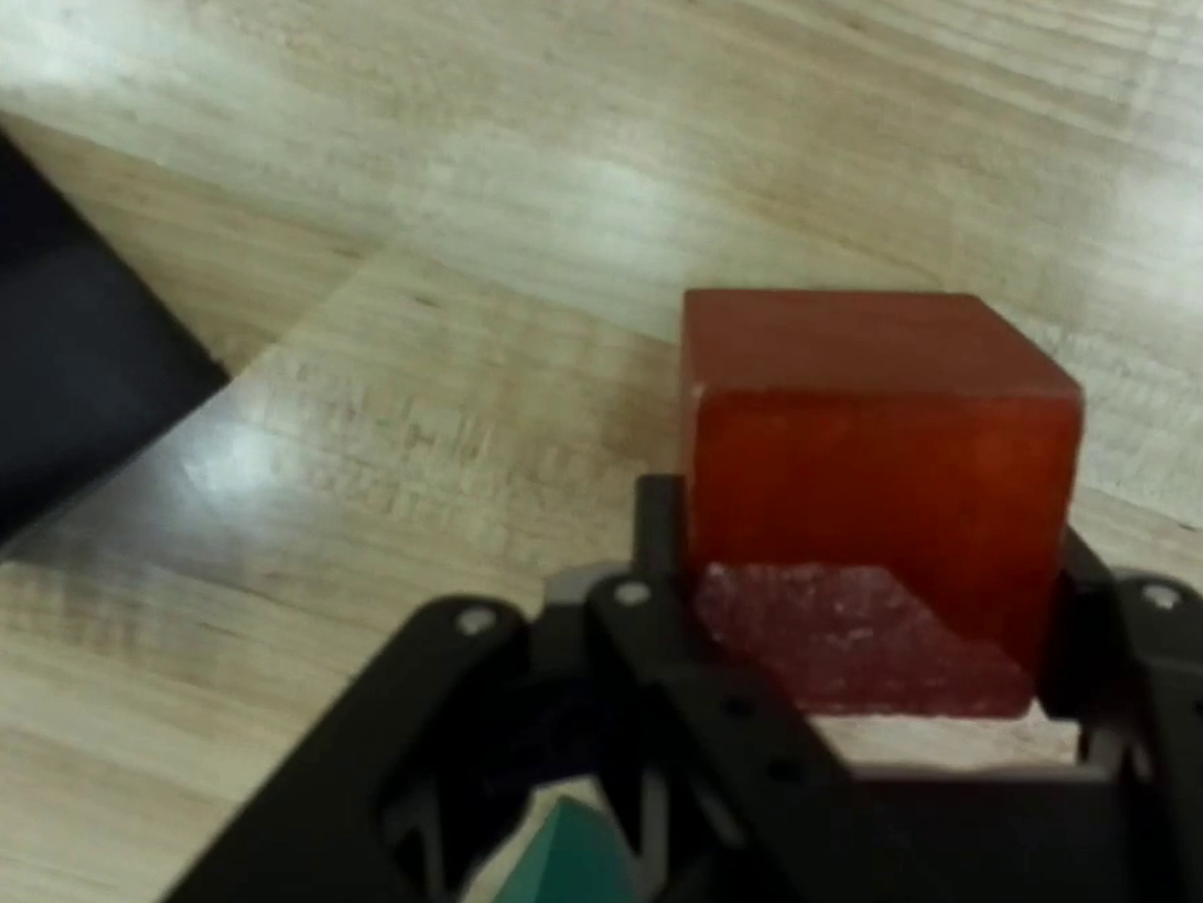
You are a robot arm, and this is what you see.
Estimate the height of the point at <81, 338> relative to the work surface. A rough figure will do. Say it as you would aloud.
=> three centimetres
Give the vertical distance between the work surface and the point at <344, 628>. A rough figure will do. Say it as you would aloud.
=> zero centimetres
